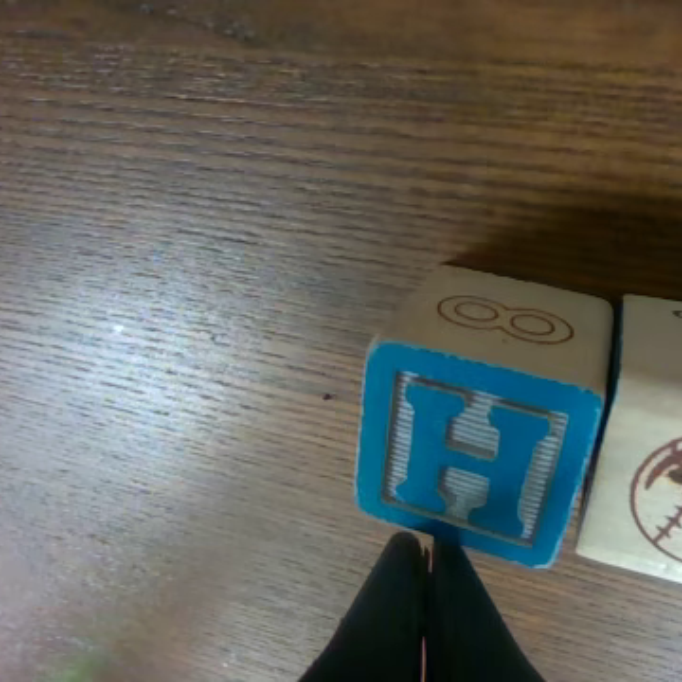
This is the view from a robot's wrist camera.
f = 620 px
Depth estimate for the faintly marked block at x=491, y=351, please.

Approximately 7.7 centimeters.

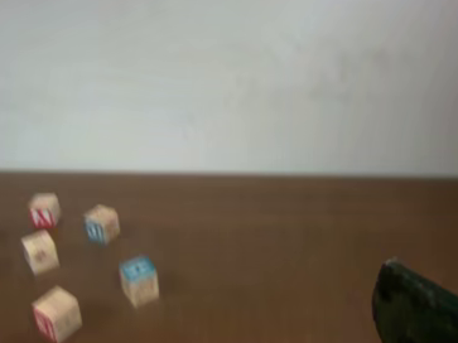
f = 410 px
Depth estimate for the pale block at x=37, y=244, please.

Approximately 47.0 centimeters.

